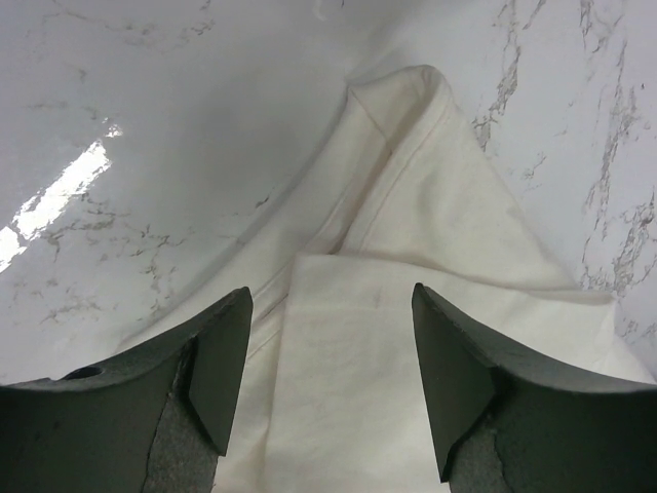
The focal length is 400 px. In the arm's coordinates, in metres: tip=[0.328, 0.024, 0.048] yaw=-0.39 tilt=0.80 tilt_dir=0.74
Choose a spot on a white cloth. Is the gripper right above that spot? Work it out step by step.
White cloth: at (407, 205)
Going straight down, the gripper lands at: (302, 279)
Offset right in the image ≈ 0.047 m
Offset up in the image ≈ 0.031 m
Image right, in the arm's axes = (cos(yaw), sin(yaw)) = (cos(-0.39), sin(-0.39)) = (0.925, -0.380)
Image up, in the arm's axes = (-sin(yaw), cos(yaw)) = (0.380, 0.925)
Move = offset right * image right + offset up * image up = 0.047 * (0.925, -0.380) + 0.031 * (0.380, 0.925) = (0.055, 0.011) m
New position = tip + move = (0.328, 0.024) + (0.055, 0.011) = (0.383, 0.035) m
Distance to move = sqrt(0.055^2 + 0.011^2) = 0.056 m
Lined up (within 0.02 m)? 0.056 >= 0.02, so no
